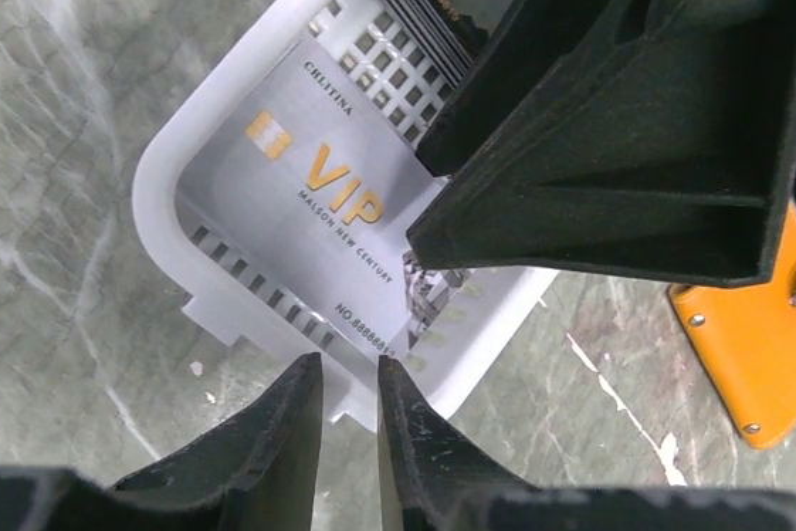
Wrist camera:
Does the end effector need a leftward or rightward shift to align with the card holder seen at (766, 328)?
right
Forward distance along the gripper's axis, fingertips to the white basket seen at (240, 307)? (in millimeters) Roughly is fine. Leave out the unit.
7
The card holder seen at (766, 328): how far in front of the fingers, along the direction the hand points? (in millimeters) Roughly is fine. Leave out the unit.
88
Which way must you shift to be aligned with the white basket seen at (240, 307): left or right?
left
